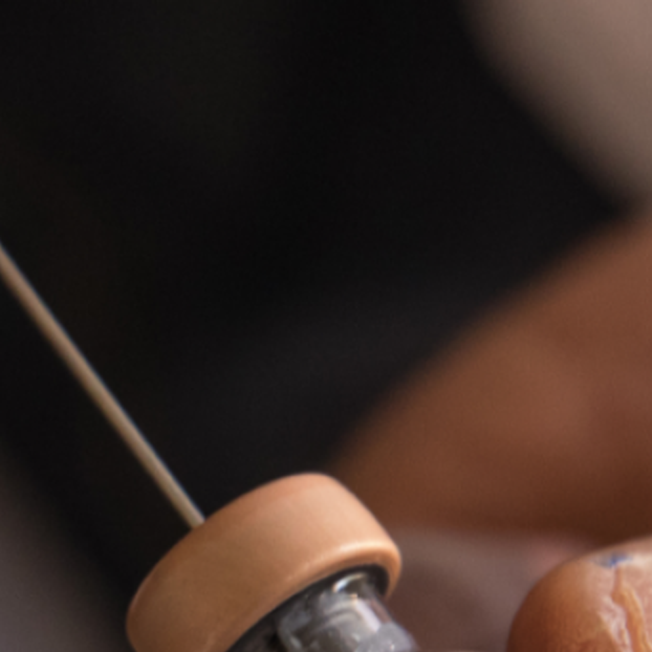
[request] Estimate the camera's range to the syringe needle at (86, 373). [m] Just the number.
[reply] 0.091
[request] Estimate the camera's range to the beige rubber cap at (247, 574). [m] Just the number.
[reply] 0.081
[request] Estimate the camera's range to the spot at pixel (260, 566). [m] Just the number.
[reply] 0.081
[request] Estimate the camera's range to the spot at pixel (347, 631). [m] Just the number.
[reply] 0.084
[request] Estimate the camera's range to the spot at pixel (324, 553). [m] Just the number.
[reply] 0.082
